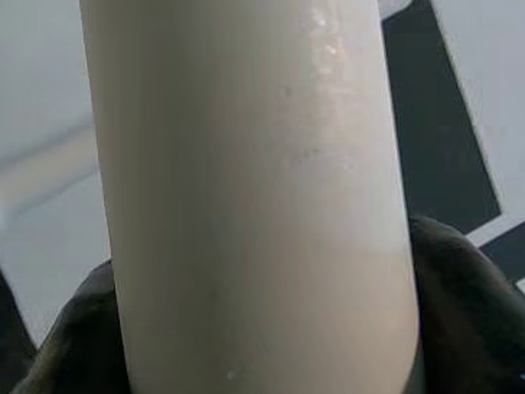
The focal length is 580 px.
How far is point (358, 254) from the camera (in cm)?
6.1
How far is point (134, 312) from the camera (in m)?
0.064
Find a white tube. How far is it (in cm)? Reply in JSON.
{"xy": [230, 15], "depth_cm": 5.7}
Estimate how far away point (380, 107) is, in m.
0.065
